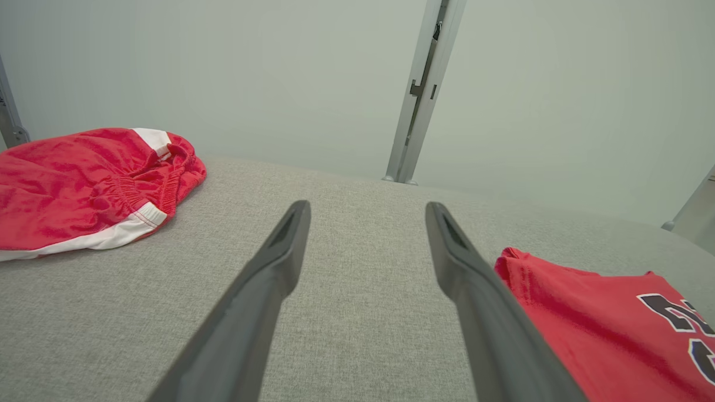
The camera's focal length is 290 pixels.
Give the depth of the spot at pixel (x=596, y=310) relative to the camera. Roughly is fine. Use a full sentence.
Answer:
From the viewpoint of this photo, the spot at pixel (x=596, y=310) is 233 millimeters away.
Give the depth of the spot at pixel (x=384, y=174) relative to the camera. Roughly is fine. Use a full sentence.
Answer:
From the viewpoint of this photo, the spot at pixel (x=384, y=174) is 800 millimeters away.
Give the depth of the spot at pixel (x=334, y=270) relative to the camera. Roughly is fine. Use a full sentence.
Answer:
From the viewpoint of this photo, the spot at pixel (x=334, y=270) is 270 millimeters away.
Give the depth of the spot at pixel (x=473, y=298) relative to the camera. Roughly is fine. Use a full sentence.
Answer:
From the viewpoint of this photo, the spot at pixel (x=473, y=298) is 71 millimeters away.
Give the depth of the spot at pixel (x=396, y=242) relative to the camera. Roughly is fine. Use a full sentence.
Answer:
From the viewpoint of this photo, the spot at pixel (x=396, y=242) is 323 millimeters away.
Give the depth of the spot at pixel (x=314, y=307) relative to the camera. Roughly is fine. Use a full sentence.
Answer:
From the viewpoint of this photo, the spot at pixel (x=314, y=307) is 235 millimeters away.
In this picture, how far from the camera is the spot at pixel (x=610, y=24)? Roughly is fine. Use a full sentence.
Answer:
The spot at pixel (x=610, y=24) lies at roughly 622 millimeters from the camera.
